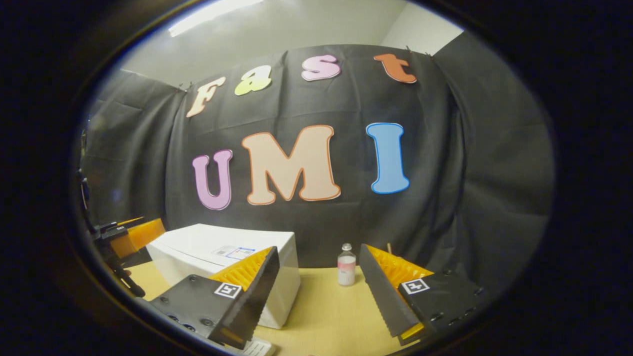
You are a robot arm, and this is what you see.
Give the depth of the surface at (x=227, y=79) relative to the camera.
It's roughly 672mm from the lens.
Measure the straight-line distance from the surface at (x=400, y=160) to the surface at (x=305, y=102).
457mm or so.
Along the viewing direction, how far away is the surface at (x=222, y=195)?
About 610mm from the camera.
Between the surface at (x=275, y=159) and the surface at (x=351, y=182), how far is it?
Around 298mm, point to point.
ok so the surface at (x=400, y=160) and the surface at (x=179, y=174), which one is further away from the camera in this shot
It's the surface at (x=179, y=174).
